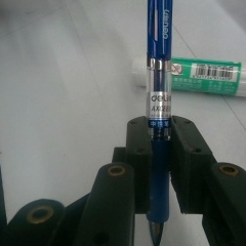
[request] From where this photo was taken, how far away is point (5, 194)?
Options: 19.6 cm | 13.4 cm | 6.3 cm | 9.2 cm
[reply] 19.6 cm
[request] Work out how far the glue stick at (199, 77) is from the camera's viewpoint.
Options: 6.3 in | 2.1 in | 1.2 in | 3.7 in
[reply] 6.3 in
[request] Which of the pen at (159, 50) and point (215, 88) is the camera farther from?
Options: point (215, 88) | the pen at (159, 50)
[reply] point (215, 88)
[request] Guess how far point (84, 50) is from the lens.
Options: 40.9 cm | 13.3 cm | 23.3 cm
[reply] 23.3 cm
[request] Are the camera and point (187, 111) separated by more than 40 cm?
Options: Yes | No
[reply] No
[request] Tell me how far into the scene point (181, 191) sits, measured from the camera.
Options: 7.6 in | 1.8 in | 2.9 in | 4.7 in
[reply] 2.9 in
